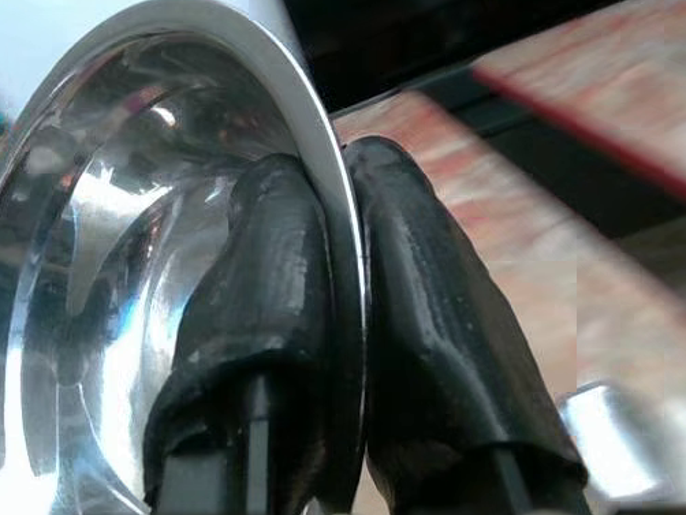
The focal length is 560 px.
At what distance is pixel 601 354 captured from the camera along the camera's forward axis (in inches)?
11.71

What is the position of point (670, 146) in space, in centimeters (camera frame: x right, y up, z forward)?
(27.1, 9.2, 46.3)

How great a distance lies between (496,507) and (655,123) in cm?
53.1

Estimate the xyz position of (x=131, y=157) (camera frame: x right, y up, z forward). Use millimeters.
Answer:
(-61, 29, 154)

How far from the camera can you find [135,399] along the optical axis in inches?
6.23

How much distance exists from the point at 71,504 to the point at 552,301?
29.0 cm

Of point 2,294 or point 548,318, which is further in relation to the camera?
point 548,318

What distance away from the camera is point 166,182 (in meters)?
0.155

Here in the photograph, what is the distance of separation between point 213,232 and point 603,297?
0.272m

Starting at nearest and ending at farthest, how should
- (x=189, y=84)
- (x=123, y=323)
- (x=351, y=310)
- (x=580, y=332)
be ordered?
(x=351, y=310), (x=189, y=84), (x=123, y=323), (x=580, y=332)

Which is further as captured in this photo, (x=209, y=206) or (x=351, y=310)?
(x=209, y=206)

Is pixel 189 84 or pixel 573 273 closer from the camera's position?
pixel 189 84

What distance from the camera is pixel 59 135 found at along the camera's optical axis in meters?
0.149

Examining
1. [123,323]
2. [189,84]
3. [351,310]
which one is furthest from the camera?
[123,323]

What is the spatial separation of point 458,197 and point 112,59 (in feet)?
1.342

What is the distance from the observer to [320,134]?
78 mm

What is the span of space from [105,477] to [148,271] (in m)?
0.059

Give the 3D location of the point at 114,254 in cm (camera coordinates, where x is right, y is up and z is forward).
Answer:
(-7.1, 0.1, 16.5)

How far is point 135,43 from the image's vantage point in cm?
12.2

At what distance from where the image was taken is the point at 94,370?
6.47 inches

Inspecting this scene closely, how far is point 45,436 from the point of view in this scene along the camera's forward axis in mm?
159

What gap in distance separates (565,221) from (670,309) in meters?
0.122

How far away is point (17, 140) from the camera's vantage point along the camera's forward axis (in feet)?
0.482
